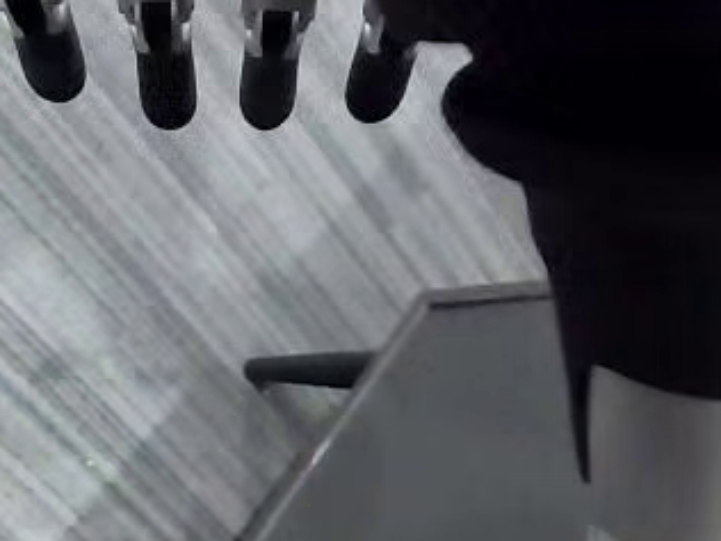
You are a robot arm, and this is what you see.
For this image, is the spot at column 44, row 302 less than 30 cm away from the camera? True or false?
Answer:
False.
depth from camera for the spot at column 614, row 158
(in cm)
Answer:
5.7 cm.
Which is at a greater distance from the camera, the spot at column 277, row 291 or the spot at column 614, row 291?
Answer:
The spot at column 277, row 291.
